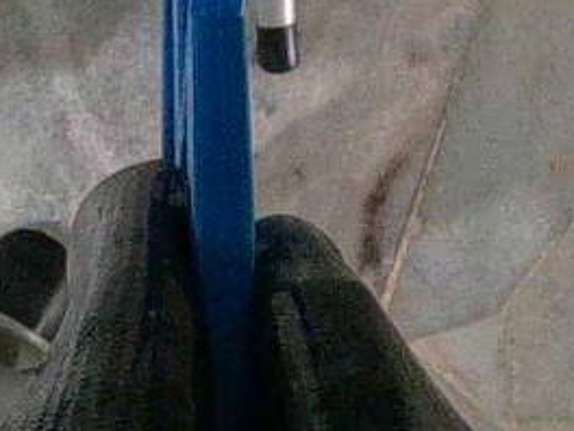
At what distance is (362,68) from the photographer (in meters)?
0.640

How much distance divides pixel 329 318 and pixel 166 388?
0.015m

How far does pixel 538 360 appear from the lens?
0.684 meters

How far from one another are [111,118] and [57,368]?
55.2 centimetres

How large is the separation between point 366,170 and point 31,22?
0.845 ft

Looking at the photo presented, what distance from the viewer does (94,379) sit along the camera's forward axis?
6.2cm

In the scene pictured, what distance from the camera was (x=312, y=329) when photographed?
0.230ft

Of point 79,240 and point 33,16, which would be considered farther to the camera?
point 33,16

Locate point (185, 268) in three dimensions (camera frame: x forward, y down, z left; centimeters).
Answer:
(7.7, 0.5, 0.9)

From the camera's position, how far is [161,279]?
0.072m

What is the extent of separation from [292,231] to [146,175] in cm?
1.6

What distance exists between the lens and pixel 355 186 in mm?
644

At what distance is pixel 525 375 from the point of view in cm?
68.3

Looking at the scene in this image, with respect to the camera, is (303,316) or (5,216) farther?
(5,216)

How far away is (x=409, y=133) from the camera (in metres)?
0.651

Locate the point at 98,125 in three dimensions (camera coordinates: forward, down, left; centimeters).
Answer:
(59.9, -6.3, 13.0)

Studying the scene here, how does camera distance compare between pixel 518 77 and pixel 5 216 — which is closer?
pixel 5 216
